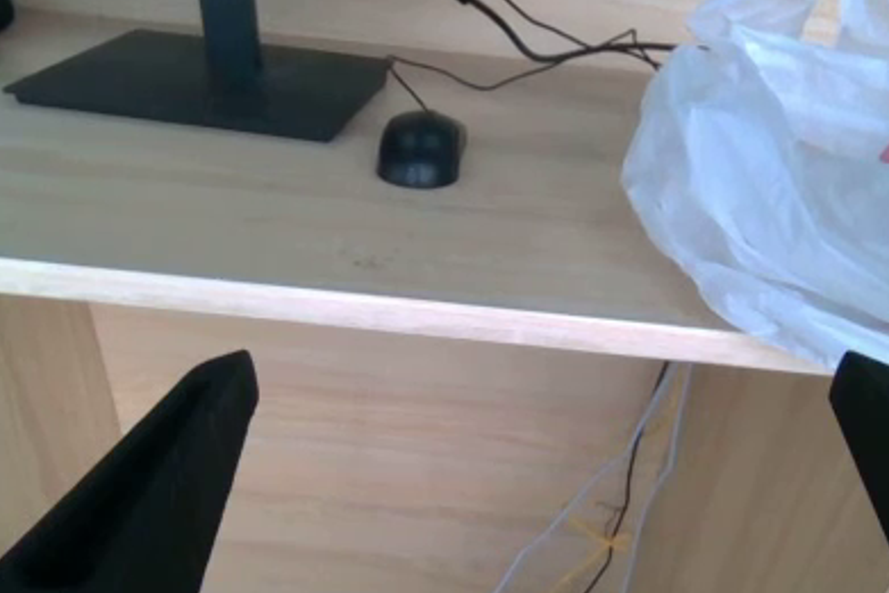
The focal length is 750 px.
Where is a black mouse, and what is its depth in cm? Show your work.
Position in the image: (421, 142)
Endpoints: (380, 149), (462, 149)
Size in pixels = 462 − 380 = 82 px
Physical size ≈ 4.7 cm
Distance from the camera = focal length × physical size / size in pixels = 750 × 4.7 / 82 = 43.0 cm
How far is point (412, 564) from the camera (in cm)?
110.4
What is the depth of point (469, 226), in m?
0.389
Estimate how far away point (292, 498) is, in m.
1.039
